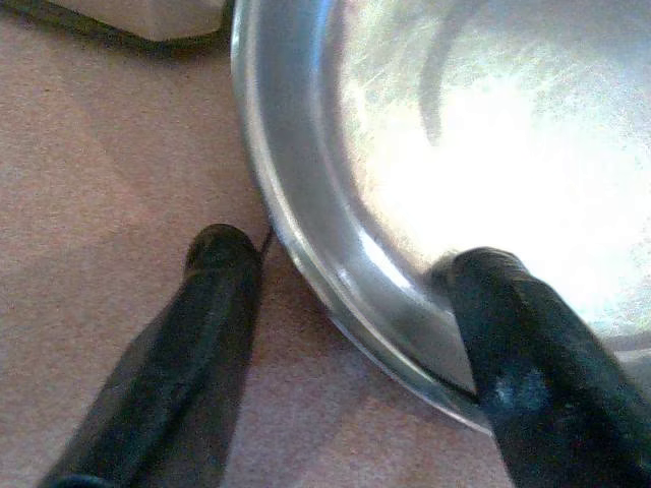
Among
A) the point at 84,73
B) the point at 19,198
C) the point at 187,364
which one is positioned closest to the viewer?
the point at 187,364

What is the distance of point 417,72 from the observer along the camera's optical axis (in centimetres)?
11.5

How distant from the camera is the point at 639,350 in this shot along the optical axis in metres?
0.106

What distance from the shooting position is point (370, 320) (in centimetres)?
9.5

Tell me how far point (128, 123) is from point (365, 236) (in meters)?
0.086

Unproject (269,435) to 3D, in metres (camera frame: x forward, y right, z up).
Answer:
(0.091, -0.013, -0.042)

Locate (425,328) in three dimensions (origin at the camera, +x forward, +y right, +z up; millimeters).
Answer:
(100, 24, -20)

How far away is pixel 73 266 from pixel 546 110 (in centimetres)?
13.5

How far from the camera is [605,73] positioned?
11.6 cm

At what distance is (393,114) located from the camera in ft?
0.369

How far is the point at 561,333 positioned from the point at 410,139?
0.066 meters

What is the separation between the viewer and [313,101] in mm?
108

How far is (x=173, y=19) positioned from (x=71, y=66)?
0.048 meters

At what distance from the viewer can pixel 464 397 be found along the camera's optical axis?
3.52 inches

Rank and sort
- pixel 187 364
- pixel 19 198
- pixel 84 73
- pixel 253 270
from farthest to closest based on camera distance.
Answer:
pixel 84 73 → pixel 19 198 → pixel 253 270 → pixel 187 364

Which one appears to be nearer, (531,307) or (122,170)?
(531,307)

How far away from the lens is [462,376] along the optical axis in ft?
0.310

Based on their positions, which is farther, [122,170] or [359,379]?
[122,170]

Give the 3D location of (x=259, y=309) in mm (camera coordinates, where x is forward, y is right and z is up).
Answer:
(103, -17, -16)

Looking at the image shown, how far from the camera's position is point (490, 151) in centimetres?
11.3

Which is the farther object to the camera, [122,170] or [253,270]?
[122,170]

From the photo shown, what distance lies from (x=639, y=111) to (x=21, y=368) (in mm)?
172

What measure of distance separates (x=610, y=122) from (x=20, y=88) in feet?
0.593
